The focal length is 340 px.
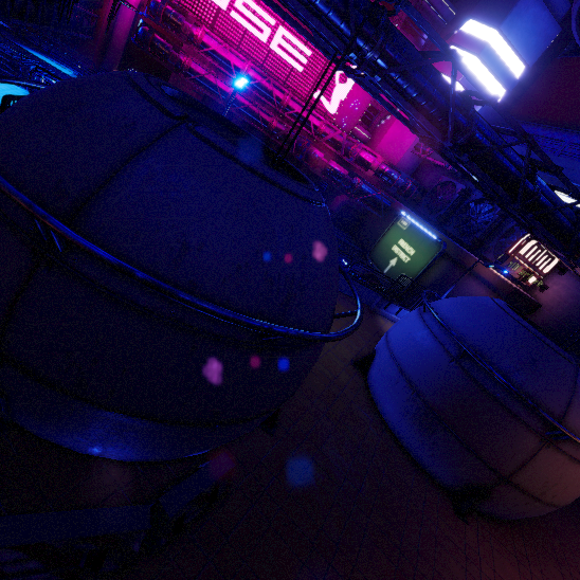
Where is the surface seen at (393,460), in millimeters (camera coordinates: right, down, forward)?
(3054, 5117, 10070)

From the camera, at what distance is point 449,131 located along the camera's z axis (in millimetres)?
13287

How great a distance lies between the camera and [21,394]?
430 cm

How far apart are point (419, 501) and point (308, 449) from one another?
12.2 feet

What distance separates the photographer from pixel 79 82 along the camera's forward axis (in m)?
4.92

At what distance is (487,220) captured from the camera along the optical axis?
29.8 m

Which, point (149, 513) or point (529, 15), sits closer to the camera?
point (149, 513)

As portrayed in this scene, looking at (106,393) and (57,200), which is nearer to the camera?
(57,200)

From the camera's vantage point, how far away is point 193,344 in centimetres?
429

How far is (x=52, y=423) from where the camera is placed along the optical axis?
4.53 meters

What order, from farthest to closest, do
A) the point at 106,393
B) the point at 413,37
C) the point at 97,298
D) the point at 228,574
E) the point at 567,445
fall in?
the point at 413,37 > the point at 567,445 > the point at 228,574 > the point at 106,393 > the point at 97,298

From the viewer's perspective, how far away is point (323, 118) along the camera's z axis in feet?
127

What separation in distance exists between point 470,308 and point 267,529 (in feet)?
30.3

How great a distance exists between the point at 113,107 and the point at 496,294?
2545cm

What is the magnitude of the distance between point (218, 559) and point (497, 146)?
1619 centimetres

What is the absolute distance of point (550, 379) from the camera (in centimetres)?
957

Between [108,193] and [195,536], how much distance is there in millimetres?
5376

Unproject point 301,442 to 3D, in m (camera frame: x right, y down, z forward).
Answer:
(0.26, 3.87, 8.42)

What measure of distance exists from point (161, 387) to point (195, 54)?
137 feet

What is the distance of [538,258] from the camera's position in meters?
22.4

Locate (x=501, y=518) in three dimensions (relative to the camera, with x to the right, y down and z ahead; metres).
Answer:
(6.50, 7.08, 10.54)

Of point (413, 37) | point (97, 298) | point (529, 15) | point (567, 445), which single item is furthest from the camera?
point (413, 37)
